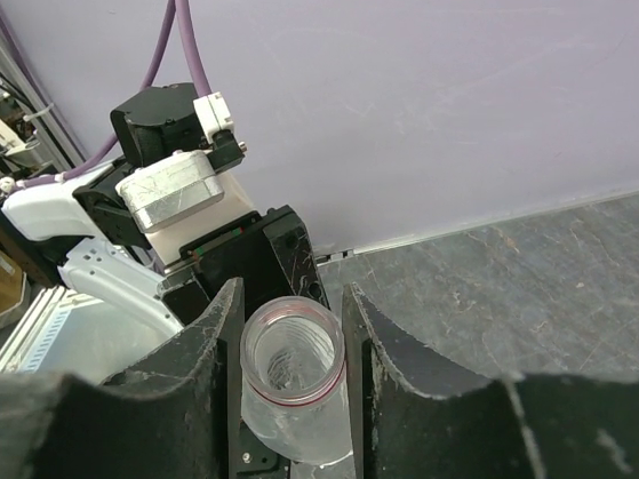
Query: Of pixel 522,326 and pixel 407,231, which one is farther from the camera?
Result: The farther one is pixel 407,231.
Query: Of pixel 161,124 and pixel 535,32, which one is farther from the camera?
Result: The farther one is pixel 535,32.
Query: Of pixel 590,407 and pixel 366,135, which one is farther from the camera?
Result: The farther one is pixel 366,135.
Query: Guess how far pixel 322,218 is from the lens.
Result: It's 79 centimetres away.
